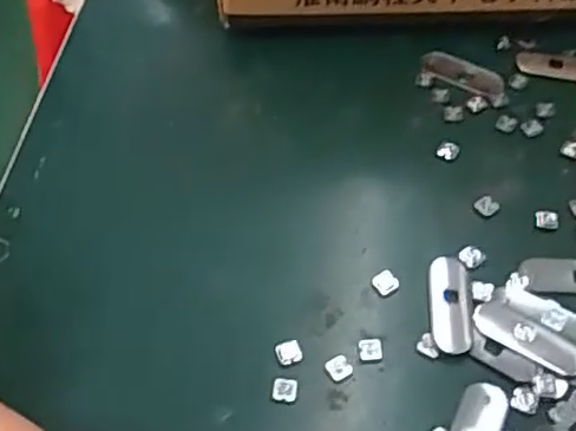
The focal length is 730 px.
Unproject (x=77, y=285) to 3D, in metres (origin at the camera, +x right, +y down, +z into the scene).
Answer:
(-0.104, 0.034, 0.357)

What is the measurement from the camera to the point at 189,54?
1.471 ft

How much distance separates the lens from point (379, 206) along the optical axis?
377mm

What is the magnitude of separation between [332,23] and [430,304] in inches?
7.38

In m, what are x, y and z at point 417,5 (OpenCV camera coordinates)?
(0.074, -0.121, 0.428)

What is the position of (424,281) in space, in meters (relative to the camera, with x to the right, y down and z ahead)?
(0.065, 0.031, 0.350)

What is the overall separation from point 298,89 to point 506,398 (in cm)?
20.6

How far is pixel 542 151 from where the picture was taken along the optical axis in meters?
0.397

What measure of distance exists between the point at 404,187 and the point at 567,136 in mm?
94

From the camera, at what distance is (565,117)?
0.408 metres

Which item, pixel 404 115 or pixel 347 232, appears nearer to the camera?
pixel 347 232

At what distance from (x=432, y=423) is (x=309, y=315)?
72 mm

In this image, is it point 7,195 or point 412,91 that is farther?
point 412,91

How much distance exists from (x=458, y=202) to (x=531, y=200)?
0.037 meters

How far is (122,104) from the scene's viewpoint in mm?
427

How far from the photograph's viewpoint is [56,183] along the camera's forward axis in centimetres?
39.0

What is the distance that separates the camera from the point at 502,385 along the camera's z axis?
0.318 m

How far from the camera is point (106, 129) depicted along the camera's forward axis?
0.415m

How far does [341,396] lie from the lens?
31.7 cm

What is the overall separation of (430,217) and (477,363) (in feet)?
0.261

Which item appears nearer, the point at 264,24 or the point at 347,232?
the point at 347,232
